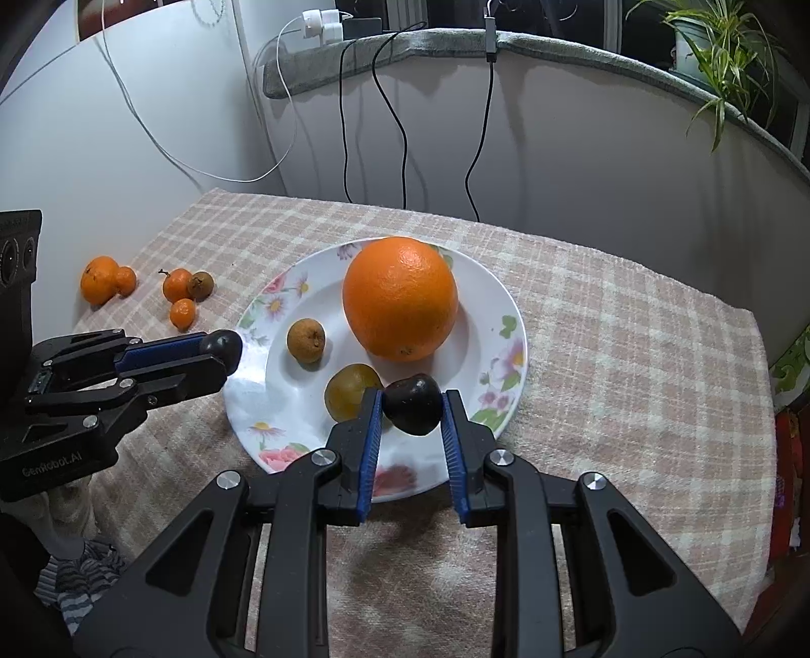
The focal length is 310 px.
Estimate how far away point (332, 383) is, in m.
0.157
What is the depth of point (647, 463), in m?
0.131
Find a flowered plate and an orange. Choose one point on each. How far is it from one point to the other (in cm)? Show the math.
Flowered plate: at (279, 419), depth ≈ 15.7 cm
Orange: at (400, 295), depth ≈ 14.7 cm
Gap across the image ≈ 9.6 cm
Depth gap = 15.7 − 14.7 = 1.0 cm
Straight-line distance = √(gap across the image² + depth gap²) = √(9.6² + 1.0²) = 9.7 cm
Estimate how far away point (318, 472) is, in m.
0.071
